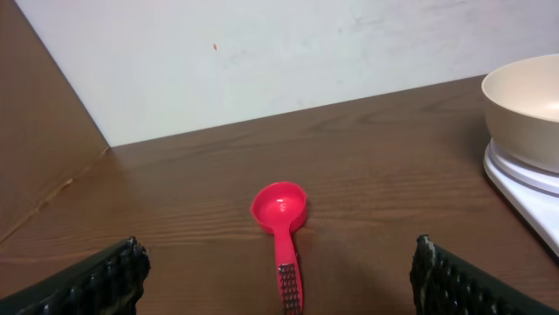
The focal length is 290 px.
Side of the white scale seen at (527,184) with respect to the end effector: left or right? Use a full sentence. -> To bring the tool in line with the white scale, nudge it right.
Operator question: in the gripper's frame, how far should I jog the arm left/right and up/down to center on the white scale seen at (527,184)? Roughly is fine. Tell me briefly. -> Shift 9 inches right and 3 inches down.
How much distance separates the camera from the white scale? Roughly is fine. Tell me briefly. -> The depth of the white scale is 11 inches.
